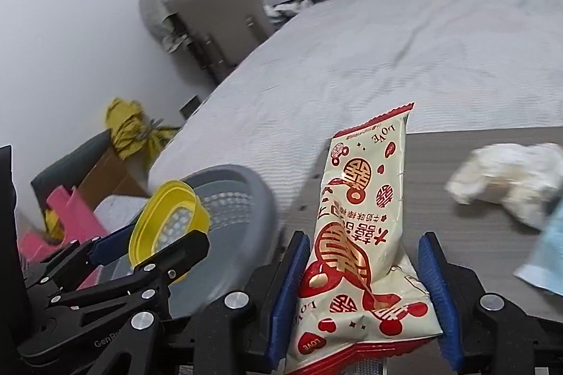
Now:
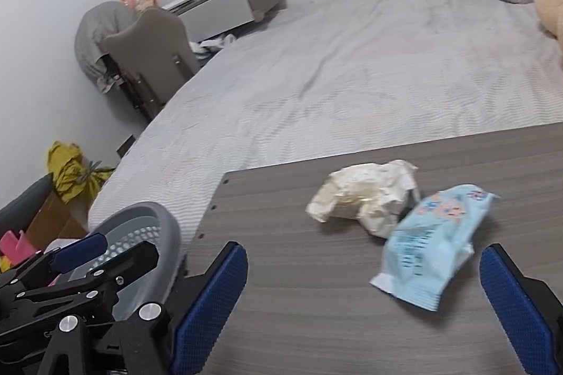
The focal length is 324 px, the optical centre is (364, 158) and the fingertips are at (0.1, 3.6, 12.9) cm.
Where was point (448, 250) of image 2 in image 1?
out of view
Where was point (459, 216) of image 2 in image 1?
out of view
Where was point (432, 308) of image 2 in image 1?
out of view
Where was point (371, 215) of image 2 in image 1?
[525, 201]
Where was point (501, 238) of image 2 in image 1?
out of view
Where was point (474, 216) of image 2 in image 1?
out of view
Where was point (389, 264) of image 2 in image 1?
[543, 256]
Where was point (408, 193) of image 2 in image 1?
out of view
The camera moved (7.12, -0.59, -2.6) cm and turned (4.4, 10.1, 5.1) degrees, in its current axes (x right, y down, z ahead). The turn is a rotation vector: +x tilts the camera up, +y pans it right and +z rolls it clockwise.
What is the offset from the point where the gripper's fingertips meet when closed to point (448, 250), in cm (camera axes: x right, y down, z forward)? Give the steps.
Same point in image 1: out of view, so can't triangulate
Estimated depth ≈ 18.6 cm
Right of the camera ≈ 5.1 cm
Down from the camera ≈ 5.6 cm
Offset = (right, down, depth) − fingertips = (5.1, 5.6, 18.6) − (0.1, 3.6, 12.9) = (5.0, 2.0, 5.7) cm
Would closing now pinch that exact spot? no
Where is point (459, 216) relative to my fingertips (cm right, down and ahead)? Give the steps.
Same point in image 1: out of view, so can't triangulate
Estimated depth ≈ 22.0 cm
Right of the camera ≈ 6.7 cm
Down from the camera ≈ 4.1 cm
Offset = (right, down, depth) − fingertips = (6.7, 4.1, 22.0) − (0.1, 3.6, 12.9) = (6.6, 0.5, 9.1) cm
Would closing now pinch that exact spot? no
